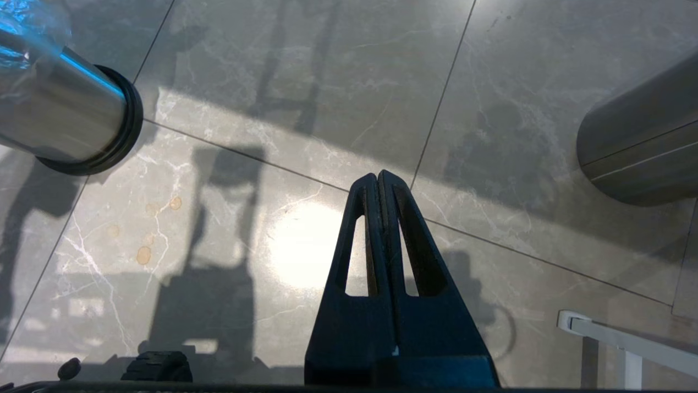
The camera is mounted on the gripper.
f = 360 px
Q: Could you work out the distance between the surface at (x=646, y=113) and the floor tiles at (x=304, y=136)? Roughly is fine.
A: 56 cm
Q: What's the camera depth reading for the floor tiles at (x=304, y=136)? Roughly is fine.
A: 69 cm
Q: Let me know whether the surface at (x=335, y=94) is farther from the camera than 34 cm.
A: yes
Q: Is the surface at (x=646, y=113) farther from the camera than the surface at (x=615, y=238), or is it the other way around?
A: the surface at (x=615, y=238)
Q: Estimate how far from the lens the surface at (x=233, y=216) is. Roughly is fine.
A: 67 cm
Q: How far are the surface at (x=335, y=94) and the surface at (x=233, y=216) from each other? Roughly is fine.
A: 31 cm
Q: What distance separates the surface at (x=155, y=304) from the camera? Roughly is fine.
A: 64 cm
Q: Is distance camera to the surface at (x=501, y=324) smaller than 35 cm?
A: no
